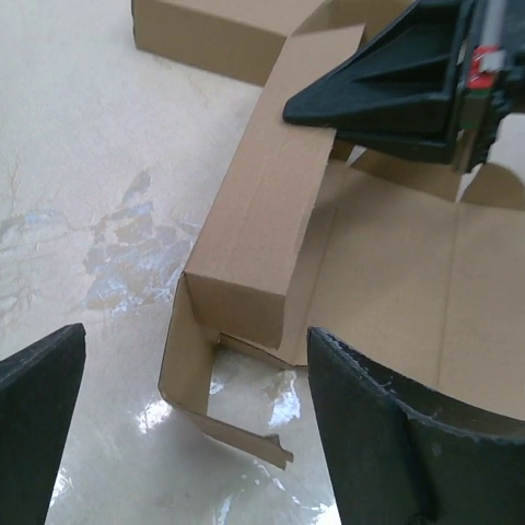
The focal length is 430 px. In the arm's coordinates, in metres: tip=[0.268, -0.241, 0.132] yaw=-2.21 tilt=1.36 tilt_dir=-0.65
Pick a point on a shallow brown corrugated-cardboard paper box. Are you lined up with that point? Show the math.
Shallow brown corrugated-cardboard paper box: pixel (394, 259)
Spot straight below the gripper: (192, 391)
Gap right in the picture ≈ 0.145 m
Gap up in the picture ≈ 0.104 m
Picture right, in the arm's axes = (cos(yaw), sin(yaw)) = (cos(-2.21), sin(-2.21)) = (-0.597, -0.803)
Picture up, in the arm's axes = (-sin(yaw), cos(yaw)) = (0.803, -0.597)
Move = gap right × picture right + gap up × picture up = 0.145 × (-0.597, -0.803) + 0.104 × (0.803, -0.597) = (-0.003, -0.179) m
Target = tip + move = (0.268, -0.241) + (-0.003, -0.179) = (0.265, -0.420) m
Distance to move = √((-0.003)² + (-0.179)²) = 0.179 m
Lined up (within 0.02 m)? 0.179 ≥ 0.02, so no
